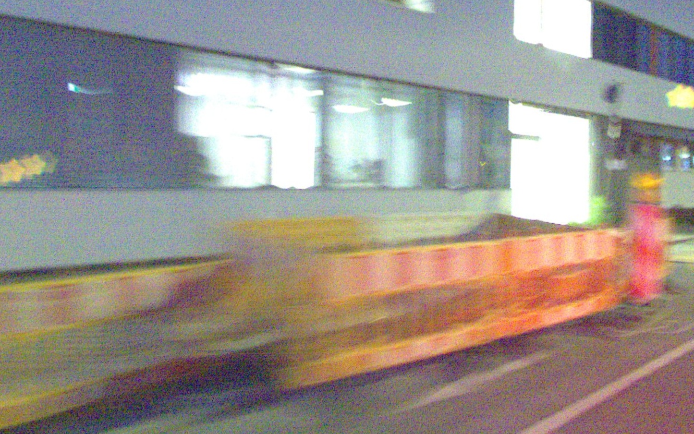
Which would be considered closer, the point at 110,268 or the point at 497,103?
the point at 110,268

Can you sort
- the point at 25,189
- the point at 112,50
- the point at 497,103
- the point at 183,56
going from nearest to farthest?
the point at 25,189, the point at 112,50, the point at 183,56, the point at 497,103

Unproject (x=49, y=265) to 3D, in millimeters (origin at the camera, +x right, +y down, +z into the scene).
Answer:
(-4319, 670, 7526)

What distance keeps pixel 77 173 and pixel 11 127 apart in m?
1.04

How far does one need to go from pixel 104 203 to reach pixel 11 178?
125 centimetres

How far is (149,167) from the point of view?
8275mm

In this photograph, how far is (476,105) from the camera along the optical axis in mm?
12966

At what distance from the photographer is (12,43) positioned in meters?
7.07

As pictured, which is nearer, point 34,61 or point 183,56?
point 34,61

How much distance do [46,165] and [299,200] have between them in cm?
427

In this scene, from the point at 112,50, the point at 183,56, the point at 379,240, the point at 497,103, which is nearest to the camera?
the point at 379,240

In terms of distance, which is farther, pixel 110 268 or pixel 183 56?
pixel 183 56

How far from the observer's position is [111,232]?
7.96 meters

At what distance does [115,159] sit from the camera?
26.1ft

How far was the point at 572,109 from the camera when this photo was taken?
49.8ft

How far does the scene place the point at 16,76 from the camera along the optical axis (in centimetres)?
712

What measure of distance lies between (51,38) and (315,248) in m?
5.04

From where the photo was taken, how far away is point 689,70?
66.4 ft

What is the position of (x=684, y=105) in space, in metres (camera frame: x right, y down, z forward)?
(12.95, -4.14, 19.73)

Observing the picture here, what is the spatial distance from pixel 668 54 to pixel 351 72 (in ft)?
50.4

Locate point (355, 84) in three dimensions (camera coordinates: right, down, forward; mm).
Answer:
(203, -2922, 11668)

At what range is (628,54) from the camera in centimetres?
1738

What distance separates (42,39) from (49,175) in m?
1.88
